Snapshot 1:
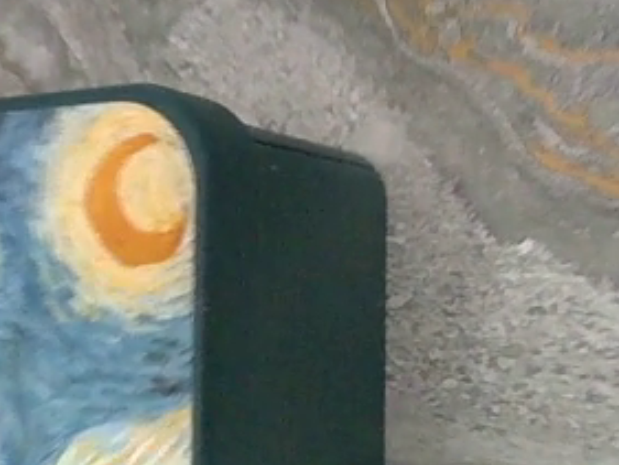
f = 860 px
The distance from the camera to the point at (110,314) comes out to 130 millimeters.
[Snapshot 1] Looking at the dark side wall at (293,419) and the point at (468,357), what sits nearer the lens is the dark side wall at (293,419).
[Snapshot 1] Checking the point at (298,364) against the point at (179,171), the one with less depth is the point at (179,171).
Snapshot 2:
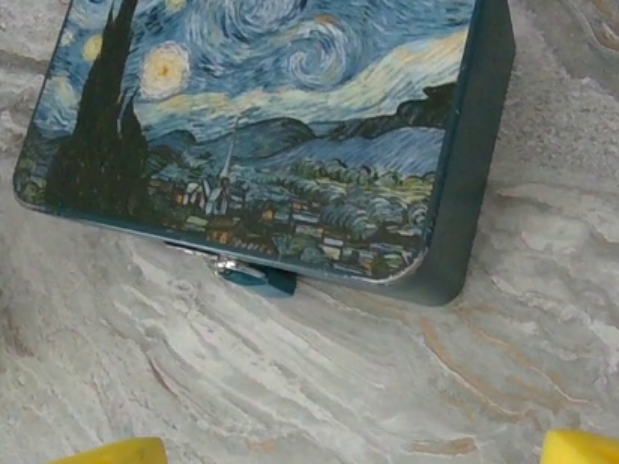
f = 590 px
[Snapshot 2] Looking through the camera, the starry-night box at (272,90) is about 200 millimeters away.
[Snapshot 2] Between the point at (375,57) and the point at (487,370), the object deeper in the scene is the point at (487,370).
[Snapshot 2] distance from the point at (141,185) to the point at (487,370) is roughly 146 millimeters
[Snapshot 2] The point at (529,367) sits 215 millimeters from the camera.
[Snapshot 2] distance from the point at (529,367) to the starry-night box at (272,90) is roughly 138 millimeters
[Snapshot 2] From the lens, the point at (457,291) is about 230 millimeters away.
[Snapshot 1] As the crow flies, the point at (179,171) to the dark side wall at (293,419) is 50 millimeters.
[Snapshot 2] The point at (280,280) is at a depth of 249 millimeters.
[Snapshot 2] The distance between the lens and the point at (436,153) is 170 millimeters.
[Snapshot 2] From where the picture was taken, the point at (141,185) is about 214 millimeters away.
